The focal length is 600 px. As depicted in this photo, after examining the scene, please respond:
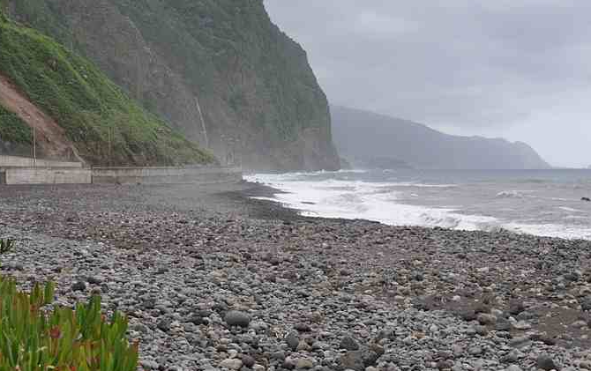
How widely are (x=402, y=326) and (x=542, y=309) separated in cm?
255

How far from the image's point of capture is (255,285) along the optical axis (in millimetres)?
8940

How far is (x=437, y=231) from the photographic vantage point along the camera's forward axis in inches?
739

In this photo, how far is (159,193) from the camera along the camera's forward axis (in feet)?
128

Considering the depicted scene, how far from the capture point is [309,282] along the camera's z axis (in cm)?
967

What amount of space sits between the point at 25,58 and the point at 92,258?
4873cm

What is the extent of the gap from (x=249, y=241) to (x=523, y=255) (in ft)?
21.0

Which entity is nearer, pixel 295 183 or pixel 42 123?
pixel 42 123

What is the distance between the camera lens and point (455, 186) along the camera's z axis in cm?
7009

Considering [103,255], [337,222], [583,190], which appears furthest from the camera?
[583,190]

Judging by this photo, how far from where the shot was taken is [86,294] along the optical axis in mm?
7313

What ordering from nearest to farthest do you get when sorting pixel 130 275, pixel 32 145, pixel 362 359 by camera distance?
pixel 362 359 < pixel 130 275 < pixel 32 145

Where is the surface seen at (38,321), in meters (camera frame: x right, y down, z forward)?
(-1.26, 0.67, 3.04)

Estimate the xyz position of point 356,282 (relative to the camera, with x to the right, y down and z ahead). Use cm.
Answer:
(104, 164, 999)

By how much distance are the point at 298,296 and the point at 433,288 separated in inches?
100

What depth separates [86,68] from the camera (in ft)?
219

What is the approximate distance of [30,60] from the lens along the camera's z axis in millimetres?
53819

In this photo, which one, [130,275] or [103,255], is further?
[103,255]

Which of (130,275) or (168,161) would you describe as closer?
(130,275)

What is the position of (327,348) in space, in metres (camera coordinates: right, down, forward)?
(0.33, 1.69, 6.11)

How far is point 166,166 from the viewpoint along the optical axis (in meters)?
58.8

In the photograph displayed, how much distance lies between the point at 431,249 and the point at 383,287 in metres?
4.86

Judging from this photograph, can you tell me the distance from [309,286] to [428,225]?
56.5 feet
